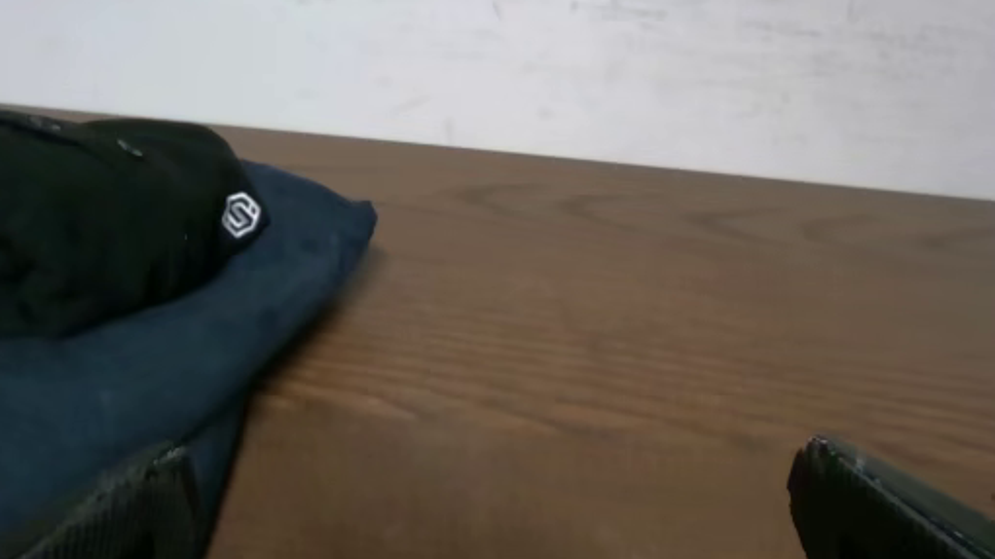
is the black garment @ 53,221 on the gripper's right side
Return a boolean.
false
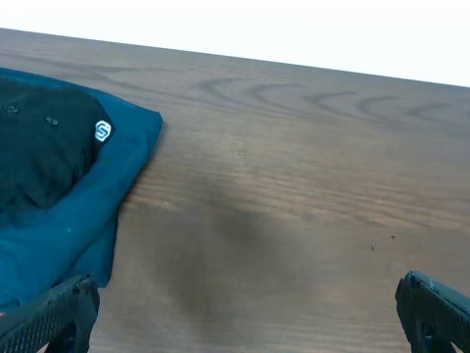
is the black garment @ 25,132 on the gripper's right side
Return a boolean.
false
